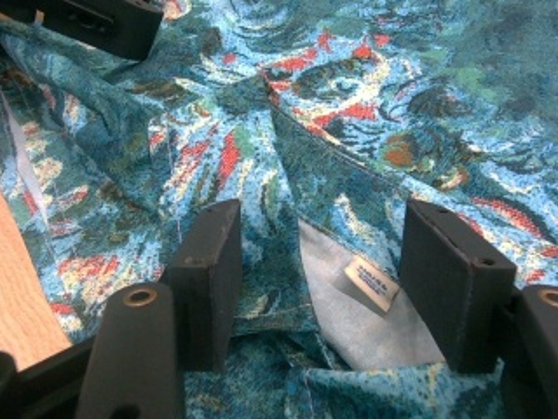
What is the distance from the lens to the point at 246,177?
98 mm

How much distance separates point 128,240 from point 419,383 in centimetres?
9.5

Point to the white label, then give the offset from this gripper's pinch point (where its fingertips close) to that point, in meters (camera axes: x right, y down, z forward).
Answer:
[374, 285], offset (0.011, 0.012, -0.021)

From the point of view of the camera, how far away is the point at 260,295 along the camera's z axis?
89mm

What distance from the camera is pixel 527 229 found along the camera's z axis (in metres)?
0.11

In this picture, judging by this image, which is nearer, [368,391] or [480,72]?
[368,391]

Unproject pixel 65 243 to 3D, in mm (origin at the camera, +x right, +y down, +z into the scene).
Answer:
(-71, 11, 127)

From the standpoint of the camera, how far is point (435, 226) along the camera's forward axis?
3.13 inches

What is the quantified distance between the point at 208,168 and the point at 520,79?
126 mm

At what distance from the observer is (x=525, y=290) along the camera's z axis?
0.07 m

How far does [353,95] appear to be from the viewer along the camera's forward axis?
0.15 m

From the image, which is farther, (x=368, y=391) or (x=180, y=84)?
(x=180, y=84)

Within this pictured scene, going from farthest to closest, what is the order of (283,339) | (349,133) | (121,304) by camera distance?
1. (349,133)
2. (283,339)
3. (121,304)

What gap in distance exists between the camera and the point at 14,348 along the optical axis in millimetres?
111

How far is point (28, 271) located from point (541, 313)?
0.14 meters

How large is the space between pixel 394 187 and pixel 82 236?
104mm

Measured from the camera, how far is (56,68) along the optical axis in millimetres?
139

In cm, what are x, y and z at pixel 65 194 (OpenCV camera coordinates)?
(-7.7, -0.5, 13.8)
